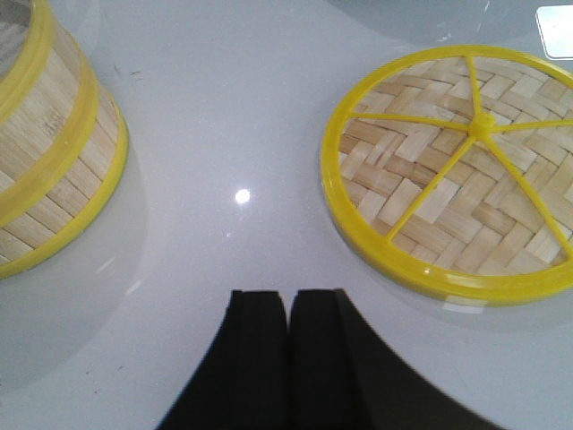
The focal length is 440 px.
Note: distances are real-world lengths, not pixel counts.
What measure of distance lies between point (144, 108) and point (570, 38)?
38.9 cm

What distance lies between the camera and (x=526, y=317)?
281 mm

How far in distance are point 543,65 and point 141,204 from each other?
339mm

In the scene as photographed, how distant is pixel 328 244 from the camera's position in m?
0.32

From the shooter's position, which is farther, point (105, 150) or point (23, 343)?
point (105, 150)

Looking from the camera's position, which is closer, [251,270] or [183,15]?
[251,270]

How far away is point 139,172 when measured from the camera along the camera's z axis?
378 millimetres

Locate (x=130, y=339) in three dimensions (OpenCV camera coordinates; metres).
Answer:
(-0.106, 0.093, 0.307)

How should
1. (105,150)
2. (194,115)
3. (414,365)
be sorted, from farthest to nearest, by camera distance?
(194,115) → (105,150) → (414,365)

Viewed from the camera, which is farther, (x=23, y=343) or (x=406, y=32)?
(x=406, y=32)

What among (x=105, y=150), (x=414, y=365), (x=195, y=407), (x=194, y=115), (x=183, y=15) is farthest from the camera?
(x=183, y=15)

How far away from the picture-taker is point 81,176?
1.095 ft

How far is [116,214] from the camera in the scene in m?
0.36

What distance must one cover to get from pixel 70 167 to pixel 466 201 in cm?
27.7

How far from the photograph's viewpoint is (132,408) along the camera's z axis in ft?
0.93

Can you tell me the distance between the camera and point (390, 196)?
1.002 ft

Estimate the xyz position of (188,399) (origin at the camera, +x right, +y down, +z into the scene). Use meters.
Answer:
(-0.016, 0.033, 0.075)

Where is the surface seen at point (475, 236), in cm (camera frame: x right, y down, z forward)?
(12.3, 2.0, 28.4)

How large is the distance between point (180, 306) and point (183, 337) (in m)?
0.02

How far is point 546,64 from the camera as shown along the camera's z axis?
1.158 ft

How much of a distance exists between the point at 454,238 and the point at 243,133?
0.19 metres

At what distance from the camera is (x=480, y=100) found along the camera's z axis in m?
0.32

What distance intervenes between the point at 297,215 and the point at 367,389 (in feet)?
0.86
